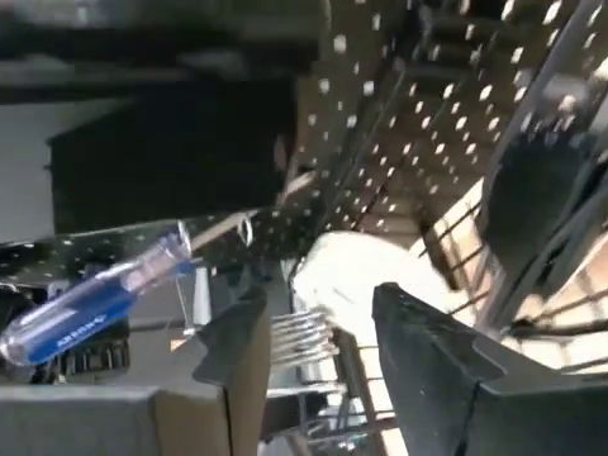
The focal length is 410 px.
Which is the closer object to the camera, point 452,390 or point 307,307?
point 452,390

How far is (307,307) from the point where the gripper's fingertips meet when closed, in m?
0.265

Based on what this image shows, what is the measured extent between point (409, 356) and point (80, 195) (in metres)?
0.104

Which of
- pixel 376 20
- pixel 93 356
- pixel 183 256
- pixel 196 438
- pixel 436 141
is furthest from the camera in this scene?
pixel 93 356

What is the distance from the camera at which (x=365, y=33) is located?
194 mm

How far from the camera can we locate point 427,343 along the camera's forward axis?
0.074m

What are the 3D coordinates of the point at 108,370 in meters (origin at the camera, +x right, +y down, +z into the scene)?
(-0.166, 0.121, 0.337)

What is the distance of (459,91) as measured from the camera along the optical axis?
23.3 centimetres

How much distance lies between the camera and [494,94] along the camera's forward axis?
0.240m

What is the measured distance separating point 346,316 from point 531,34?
0.234 meters

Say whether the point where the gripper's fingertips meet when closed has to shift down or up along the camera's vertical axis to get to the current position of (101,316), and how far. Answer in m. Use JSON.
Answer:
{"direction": "down", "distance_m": 0.030}

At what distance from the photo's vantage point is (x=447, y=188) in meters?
0.329

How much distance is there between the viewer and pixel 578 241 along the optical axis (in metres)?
0.211

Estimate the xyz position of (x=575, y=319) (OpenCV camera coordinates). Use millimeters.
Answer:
(189, 64, 292)

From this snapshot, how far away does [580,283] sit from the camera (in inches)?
11.27

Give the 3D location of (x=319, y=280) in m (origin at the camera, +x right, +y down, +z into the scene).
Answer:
(0.013, 0.043, 0.340)

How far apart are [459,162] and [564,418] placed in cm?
27.9

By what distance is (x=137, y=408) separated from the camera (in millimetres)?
34

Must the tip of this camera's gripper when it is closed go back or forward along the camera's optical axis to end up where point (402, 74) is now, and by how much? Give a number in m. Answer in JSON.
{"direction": "forward", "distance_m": 0.101}

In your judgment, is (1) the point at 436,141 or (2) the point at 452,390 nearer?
(2) the point at 452,390

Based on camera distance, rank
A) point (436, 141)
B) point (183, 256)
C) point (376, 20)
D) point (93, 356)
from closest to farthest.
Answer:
1. point (376, 20)
2. point (183, 256)
3. point (436, 141)
4. point (93, 356)

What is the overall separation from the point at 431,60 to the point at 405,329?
0.166 metres

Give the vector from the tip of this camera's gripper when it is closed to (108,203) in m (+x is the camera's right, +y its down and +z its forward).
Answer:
(-0.067, -0.027, 0.017)

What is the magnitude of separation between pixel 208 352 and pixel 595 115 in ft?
0.700

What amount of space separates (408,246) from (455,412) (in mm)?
364

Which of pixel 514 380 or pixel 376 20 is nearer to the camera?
pixel 514 380

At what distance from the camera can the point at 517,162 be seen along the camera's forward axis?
230mm
